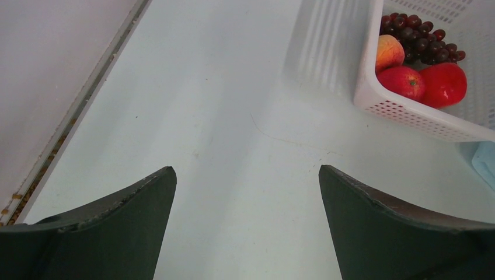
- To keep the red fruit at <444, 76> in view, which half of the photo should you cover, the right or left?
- left
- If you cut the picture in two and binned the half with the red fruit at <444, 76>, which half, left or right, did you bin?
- right
